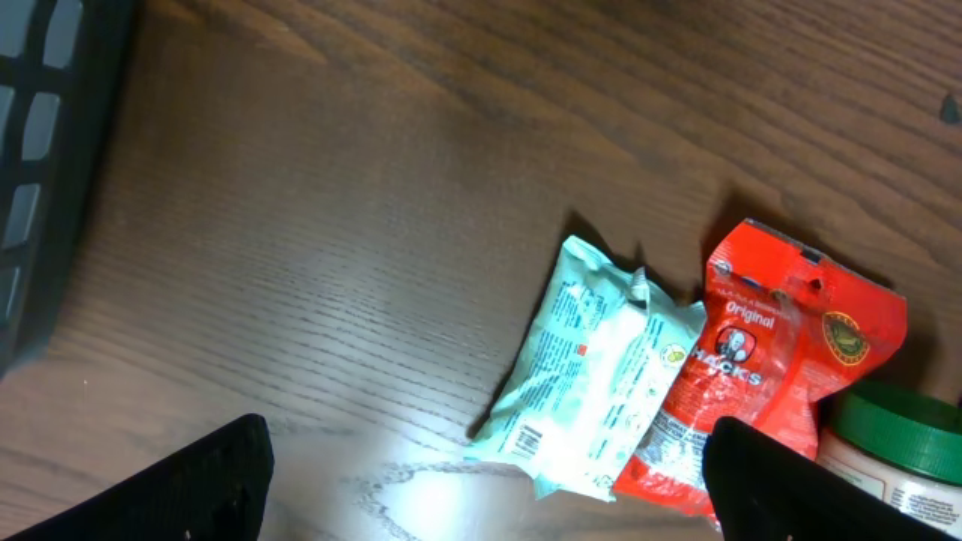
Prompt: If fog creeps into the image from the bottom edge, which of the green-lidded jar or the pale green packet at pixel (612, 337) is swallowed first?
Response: the green-lidded jar

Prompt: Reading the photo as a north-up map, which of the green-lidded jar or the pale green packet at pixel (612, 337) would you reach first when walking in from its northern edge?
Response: the pale green packet

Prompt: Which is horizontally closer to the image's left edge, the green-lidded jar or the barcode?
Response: the barcode

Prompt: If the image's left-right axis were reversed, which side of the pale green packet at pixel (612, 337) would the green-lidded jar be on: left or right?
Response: left

